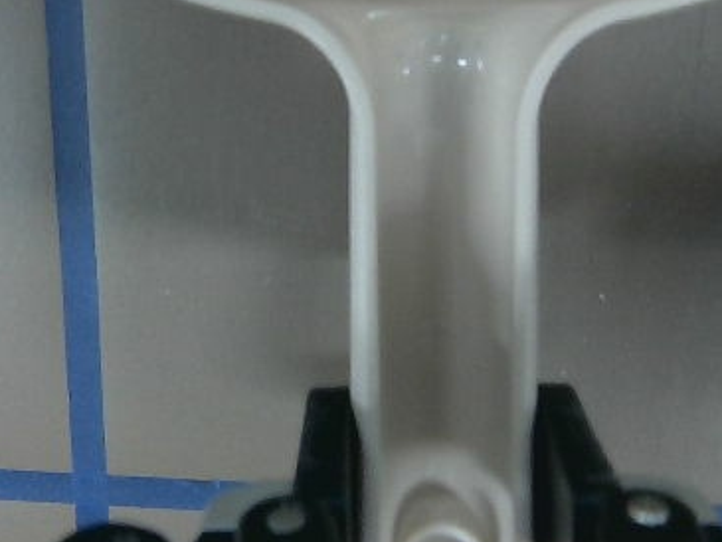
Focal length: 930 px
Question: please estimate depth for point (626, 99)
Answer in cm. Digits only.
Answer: 21.5

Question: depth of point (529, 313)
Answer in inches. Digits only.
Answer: 6.1

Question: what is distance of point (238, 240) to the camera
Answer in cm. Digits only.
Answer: 23.0

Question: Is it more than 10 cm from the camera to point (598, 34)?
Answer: yep

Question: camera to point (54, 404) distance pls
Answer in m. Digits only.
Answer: 0.245

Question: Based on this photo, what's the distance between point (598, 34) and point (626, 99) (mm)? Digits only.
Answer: 17

